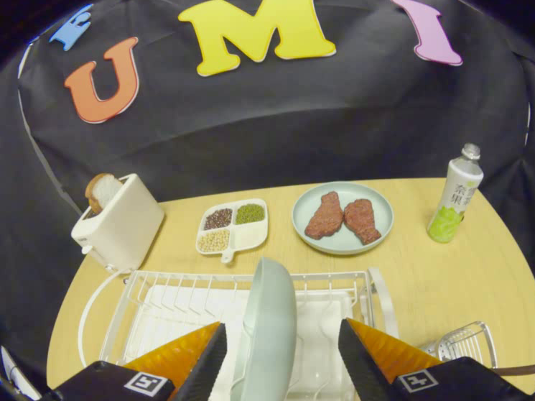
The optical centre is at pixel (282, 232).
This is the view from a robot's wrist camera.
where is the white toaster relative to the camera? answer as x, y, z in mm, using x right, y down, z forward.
[-330, 0, 367]
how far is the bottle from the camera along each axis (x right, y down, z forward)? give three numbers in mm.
[278, -106, 255]
